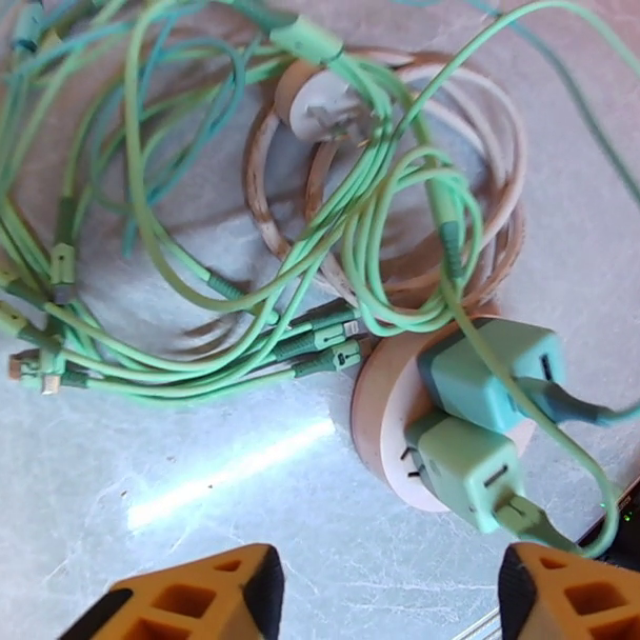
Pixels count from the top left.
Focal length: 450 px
Input: Tell me the sideways distance I'd have to cover to line up with the round beige socket at 379,416.
Output: 0.2 centimetres to the left
